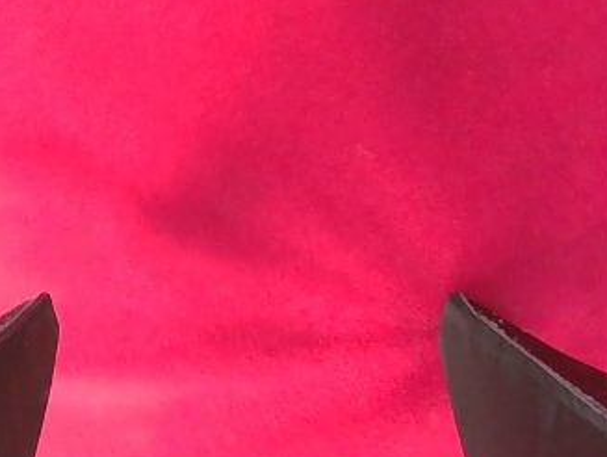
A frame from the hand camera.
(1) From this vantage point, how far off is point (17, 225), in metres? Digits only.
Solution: 0.171
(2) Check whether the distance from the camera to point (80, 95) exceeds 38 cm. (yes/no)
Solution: No
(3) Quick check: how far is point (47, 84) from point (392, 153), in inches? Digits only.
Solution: 3.1
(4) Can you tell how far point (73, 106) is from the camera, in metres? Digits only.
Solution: 0.159
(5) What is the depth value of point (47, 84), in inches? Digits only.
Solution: 6.3
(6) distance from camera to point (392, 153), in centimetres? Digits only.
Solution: 14.6
